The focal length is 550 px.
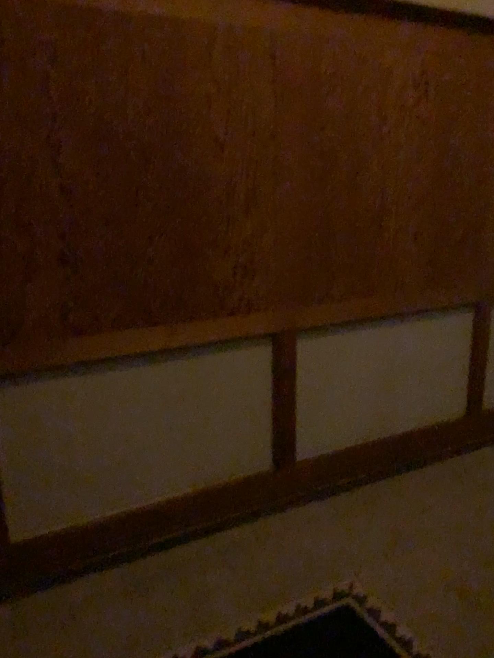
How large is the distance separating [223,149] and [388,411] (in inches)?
63.2

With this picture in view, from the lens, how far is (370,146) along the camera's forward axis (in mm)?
2439

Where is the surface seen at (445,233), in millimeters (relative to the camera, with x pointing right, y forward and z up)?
(1001, 2758, 442)

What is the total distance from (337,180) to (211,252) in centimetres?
67

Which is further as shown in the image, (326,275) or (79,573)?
(326,275)

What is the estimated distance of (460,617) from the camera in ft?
6.30

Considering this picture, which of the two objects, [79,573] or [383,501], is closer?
[79,573]

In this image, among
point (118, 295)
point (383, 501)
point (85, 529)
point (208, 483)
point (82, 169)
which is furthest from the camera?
point (383, 501)

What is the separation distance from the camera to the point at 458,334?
9.82 ft

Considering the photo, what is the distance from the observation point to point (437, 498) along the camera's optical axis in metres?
2.64

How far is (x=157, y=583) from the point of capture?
2102 mm

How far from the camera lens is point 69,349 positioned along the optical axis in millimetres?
2023

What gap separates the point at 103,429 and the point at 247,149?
49.1 inches

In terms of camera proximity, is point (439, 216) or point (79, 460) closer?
point (79, 460)

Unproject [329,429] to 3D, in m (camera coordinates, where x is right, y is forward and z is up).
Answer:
(0.41, 2.70, -0.53)

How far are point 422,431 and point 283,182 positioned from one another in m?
1.60

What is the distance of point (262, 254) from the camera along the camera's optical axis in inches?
90.9

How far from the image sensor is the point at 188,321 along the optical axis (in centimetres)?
221

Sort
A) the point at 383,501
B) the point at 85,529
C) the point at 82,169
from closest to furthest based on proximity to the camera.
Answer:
the point at 82,169
the point at 85,529
the point at 383,501

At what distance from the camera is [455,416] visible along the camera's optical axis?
10.2 ft

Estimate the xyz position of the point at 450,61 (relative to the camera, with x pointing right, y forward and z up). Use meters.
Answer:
(0.95, 2.55, 1.21)

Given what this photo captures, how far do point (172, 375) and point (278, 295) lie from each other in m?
0.57

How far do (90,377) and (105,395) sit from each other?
0.10 m
